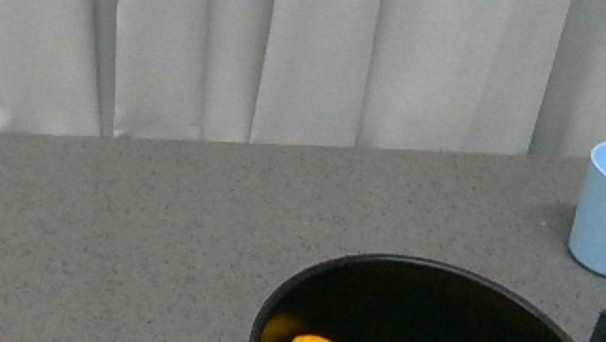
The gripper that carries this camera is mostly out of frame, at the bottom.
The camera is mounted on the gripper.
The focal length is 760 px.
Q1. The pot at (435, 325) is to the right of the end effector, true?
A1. yep

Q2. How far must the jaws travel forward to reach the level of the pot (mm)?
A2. about 264 mm

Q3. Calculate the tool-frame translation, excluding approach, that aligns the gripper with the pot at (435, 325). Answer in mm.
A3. 130 mm right, 219 mm down

